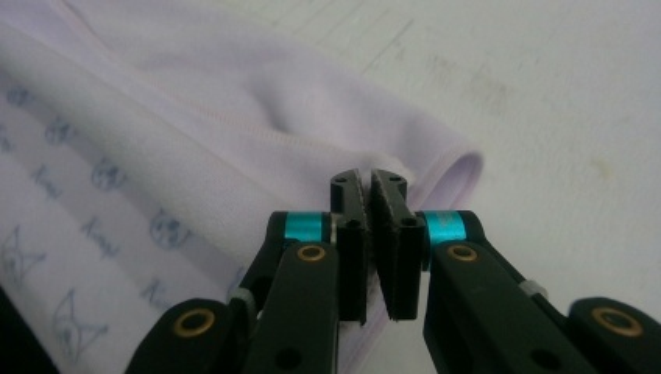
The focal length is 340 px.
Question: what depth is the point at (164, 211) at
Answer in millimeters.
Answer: 158 mm

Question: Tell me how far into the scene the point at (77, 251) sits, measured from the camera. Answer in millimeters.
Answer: 151 mm

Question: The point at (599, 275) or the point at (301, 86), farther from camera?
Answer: The point at (301, 86)

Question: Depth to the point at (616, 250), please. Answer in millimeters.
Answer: 133 mm

